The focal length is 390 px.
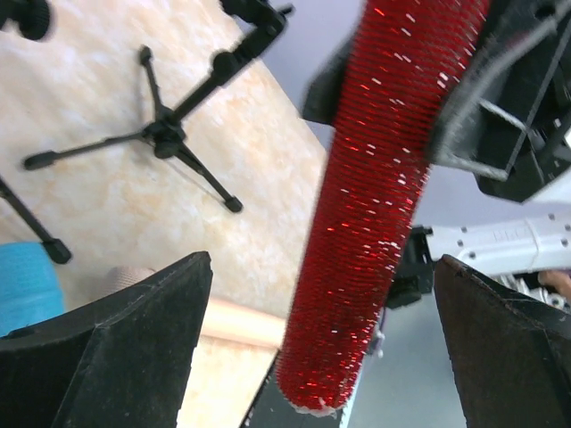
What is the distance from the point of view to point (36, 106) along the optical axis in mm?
344

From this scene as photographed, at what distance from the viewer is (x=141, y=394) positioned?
0.097 m

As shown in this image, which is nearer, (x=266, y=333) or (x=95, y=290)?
(x=95, y=290)

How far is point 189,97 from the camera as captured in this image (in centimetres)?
36.2

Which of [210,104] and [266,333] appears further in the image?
[210,104]

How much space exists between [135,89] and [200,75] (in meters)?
0.118

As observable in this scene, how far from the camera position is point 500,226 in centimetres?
43.6

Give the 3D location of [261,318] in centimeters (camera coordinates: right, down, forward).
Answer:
(-2.3, 10.6, 39.3)

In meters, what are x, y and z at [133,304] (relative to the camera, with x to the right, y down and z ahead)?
(-0.037, 0.022, 0.096)

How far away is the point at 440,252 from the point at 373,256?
0.336 meters

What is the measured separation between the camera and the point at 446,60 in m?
0.112

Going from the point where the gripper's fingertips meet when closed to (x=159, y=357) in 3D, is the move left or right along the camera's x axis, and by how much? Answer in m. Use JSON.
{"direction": "left", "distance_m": 0.047}

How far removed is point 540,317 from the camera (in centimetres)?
8.0

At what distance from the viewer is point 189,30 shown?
0.551 metres

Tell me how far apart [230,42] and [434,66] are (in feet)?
1.873

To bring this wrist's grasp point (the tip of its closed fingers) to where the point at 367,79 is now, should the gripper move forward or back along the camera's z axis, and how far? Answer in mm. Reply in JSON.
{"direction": "back", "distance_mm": 31}

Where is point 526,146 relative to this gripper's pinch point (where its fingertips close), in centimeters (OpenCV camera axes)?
(15.3, -6.6, 10.2)

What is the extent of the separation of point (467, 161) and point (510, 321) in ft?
0.256

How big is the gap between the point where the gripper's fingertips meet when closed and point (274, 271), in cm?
33.3

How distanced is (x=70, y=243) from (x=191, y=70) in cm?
29.2

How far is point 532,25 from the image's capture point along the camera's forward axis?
13.2cm

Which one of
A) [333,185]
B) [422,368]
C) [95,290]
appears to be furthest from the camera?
[422,368]

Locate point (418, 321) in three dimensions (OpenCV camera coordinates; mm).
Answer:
(251, 202, 705)

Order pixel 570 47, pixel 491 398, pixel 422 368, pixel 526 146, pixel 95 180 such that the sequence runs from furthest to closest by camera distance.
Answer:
pixel 422 368 → pixel 95 180 → pixel 526 146 → pixel 570 47 → pixel 491 398

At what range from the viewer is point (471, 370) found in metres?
0.105

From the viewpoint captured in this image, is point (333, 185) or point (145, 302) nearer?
point (145, 302)

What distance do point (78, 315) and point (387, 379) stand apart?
1.809 feet
